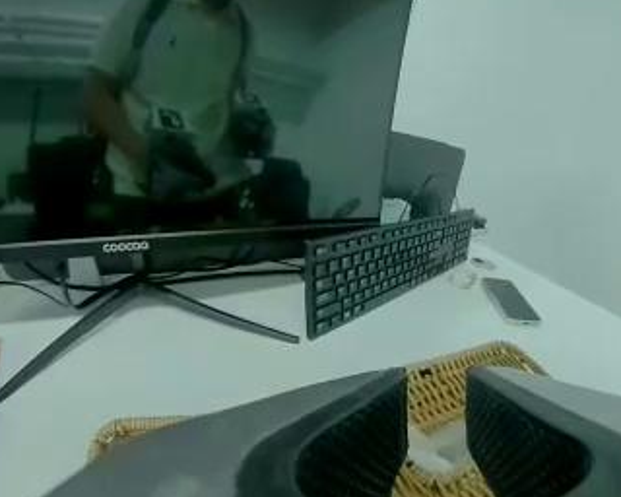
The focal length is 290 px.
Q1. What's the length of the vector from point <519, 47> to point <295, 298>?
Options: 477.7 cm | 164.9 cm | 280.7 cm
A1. 164.9 cm

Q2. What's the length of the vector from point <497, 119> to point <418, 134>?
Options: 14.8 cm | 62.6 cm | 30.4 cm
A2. 62.6 cm

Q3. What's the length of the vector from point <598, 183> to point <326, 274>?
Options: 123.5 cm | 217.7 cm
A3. 123.5 cm

